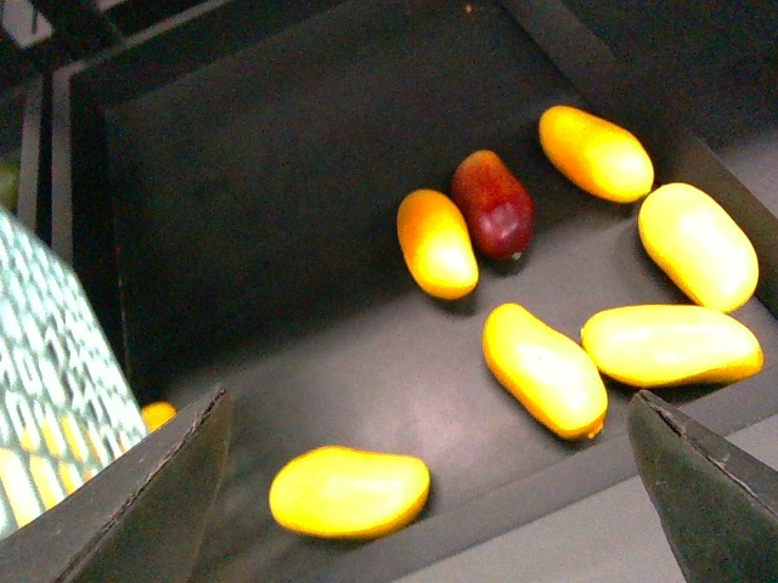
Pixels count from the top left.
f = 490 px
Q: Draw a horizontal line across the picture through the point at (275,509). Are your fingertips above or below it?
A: The fingertips appear above the point at (275,509) in the picture.
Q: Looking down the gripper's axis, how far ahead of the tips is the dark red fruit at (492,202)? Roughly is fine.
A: About 13 inches.
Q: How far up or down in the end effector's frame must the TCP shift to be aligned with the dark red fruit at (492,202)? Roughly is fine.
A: It's 3 inches down.
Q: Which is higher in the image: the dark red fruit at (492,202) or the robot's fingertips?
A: The dark red fruit at (492,202) is higher in the image.
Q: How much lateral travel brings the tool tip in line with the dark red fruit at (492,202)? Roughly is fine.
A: 3 inches to the right or so.
